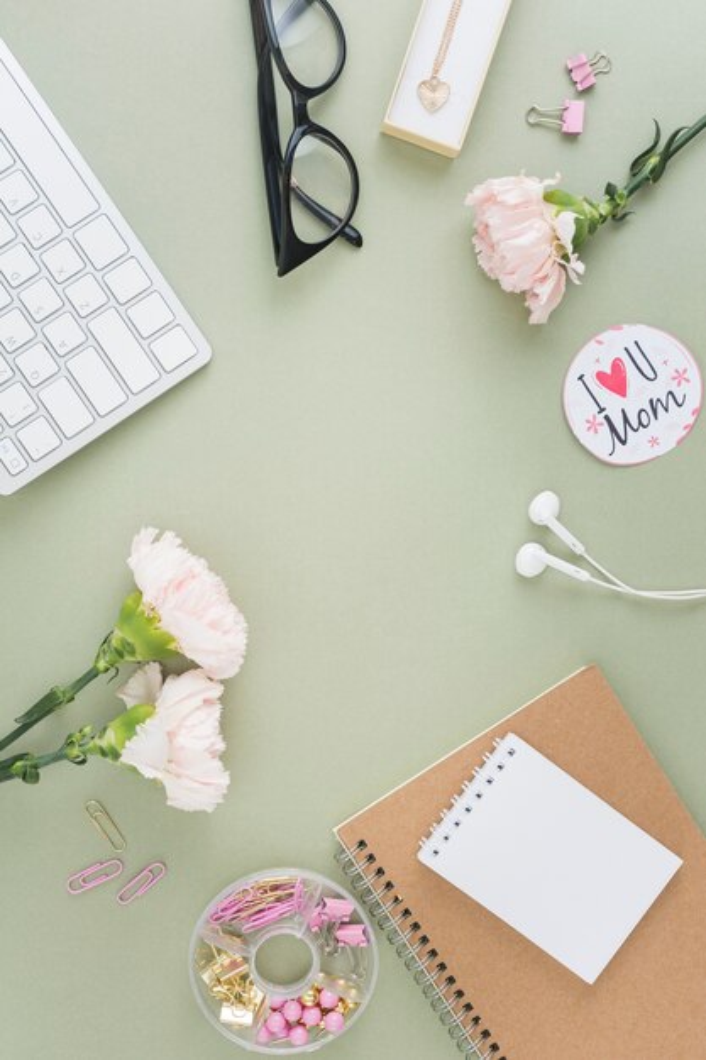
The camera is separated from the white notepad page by 26 inches.
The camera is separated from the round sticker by 26 inches.
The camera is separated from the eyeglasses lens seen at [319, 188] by 25 inches.
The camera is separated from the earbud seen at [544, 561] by 26 inches.
